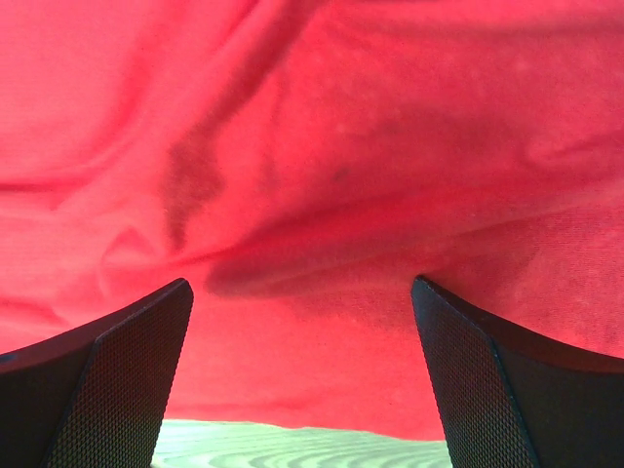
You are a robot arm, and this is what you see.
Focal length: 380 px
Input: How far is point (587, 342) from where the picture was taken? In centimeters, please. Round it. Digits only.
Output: 14
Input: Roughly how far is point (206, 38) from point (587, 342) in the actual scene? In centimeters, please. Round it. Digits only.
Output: 18
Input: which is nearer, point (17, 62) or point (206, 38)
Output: point (206, 38)
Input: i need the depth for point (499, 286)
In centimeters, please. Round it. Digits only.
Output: 14
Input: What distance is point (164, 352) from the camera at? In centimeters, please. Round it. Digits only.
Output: 12
